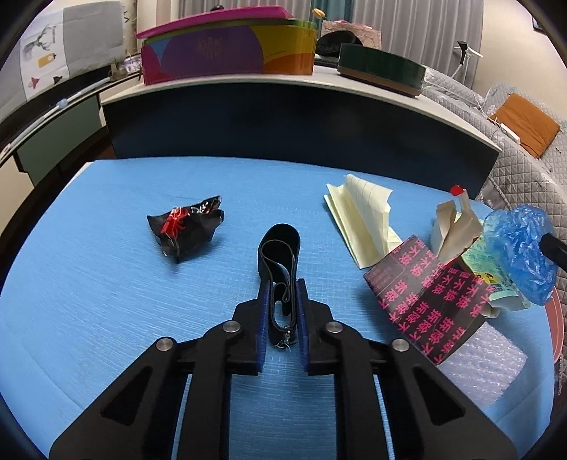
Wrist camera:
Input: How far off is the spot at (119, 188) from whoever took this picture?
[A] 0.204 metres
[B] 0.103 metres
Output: A
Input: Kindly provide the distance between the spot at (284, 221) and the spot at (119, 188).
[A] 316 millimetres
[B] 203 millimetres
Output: B
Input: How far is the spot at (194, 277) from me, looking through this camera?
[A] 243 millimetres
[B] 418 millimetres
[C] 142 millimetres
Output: C
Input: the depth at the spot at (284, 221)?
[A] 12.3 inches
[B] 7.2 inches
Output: B
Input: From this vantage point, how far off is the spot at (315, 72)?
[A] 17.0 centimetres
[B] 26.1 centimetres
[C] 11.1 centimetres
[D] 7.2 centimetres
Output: B
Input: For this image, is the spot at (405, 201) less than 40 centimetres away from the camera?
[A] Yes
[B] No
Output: A
